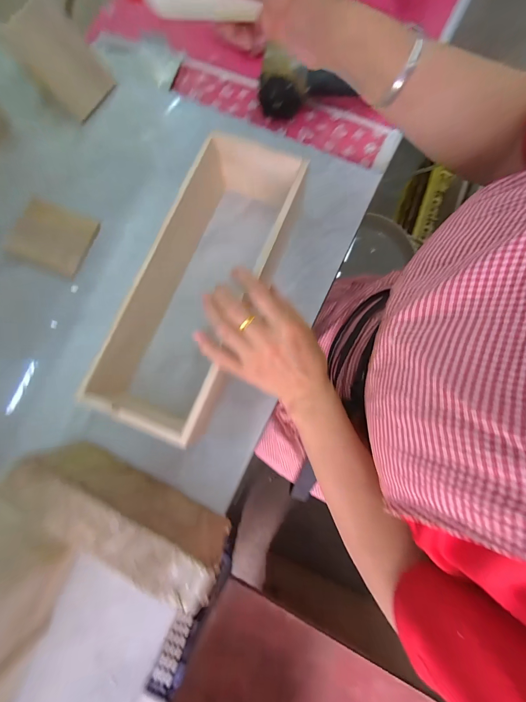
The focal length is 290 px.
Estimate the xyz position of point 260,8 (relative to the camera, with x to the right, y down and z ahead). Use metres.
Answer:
(-0.002, -0.285, 0.243)

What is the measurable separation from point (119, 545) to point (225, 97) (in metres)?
0.619

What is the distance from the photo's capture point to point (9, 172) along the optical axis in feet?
1.402

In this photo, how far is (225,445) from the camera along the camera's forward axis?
1.216ft

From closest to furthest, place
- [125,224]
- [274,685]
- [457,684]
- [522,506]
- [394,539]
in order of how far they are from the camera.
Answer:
[522,506], [457,684], [394,539], [125,224], [274,685]

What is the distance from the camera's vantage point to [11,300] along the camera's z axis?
40.4cm

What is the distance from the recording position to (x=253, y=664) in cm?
53.3

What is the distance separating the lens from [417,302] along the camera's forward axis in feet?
0.699

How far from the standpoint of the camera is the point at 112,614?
1.168ft

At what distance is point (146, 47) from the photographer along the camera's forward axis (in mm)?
490

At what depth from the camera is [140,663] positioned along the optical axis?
339mm

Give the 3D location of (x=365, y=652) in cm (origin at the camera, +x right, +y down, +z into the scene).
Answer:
(19.0, 55.8, 54.1)

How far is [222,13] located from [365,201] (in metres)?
0.250

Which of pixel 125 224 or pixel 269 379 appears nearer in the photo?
pixel 269 379

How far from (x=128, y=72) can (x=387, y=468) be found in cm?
67.7

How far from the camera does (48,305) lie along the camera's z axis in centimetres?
40.4

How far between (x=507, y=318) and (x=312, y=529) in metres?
1.067

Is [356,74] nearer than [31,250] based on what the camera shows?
Yes

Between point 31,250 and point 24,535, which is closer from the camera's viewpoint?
point 24,535

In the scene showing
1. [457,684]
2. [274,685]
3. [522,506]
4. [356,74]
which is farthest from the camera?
[274,685]

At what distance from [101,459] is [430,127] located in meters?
0.506

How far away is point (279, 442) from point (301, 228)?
0.318 m

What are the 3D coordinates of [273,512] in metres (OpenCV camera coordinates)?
(0.037, 0.571, 1.033)
